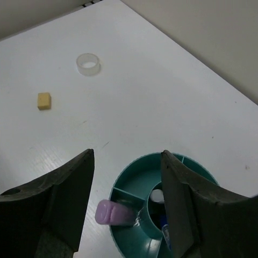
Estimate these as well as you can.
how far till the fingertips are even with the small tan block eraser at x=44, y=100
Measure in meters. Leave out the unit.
0.222
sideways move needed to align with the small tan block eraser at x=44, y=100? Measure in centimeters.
left by 17.3
